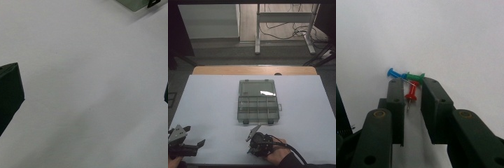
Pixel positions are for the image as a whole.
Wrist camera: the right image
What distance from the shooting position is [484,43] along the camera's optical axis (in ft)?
0.40

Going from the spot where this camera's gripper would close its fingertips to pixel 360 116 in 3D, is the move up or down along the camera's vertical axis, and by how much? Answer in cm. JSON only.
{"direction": "down", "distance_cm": 1.9}

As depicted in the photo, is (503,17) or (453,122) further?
(503,17)

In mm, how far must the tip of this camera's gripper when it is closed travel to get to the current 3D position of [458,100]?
36

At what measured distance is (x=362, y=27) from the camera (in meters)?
0.12

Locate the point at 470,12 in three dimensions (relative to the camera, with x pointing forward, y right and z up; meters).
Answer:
(0.125, 0.038, 0.056)

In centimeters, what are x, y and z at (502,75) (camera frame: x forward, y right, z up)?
(12.0, 5.9, 0.6)

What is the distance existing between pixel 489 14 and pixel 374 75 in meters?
0.10

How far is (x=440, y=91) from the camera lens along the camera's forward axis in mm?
83

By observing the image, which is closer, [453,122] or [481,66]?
[453,122]

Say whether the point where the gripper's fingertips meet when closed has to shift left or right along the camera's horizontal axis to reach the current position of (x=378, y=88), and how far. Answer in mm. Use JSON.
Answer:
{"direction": "left", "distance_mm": 25}

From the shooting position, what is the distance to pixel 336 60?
11.7 centimetres

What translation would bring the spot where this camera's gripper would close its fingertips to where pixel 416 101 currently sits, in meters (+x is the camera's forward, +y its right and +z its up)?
(0.003, 0.005, -0.006)

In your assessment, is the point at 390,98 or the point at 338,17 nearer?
the point at 390,98

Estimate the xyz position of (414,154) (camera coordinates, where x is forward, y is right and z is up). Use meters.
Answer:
(0.111, -0.004, -0.051)

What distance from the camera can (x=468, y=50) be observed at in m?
0.12

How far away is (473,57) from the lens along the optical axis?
12.1 centimetres

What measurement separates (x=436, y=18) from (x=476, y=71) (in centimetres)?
5.2

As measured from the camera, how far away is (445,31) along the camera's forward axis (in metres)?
0.12

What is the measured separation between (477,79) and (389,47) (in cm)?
7.1

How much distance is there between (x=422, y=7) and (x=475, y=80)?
0.07m

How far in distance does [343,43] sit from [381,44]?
3.2 centimetres

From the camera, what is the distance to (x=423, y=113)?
9.1 cm

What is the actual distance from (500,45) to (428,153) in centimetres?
9.6

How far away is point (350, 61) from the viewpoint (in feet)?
0.39
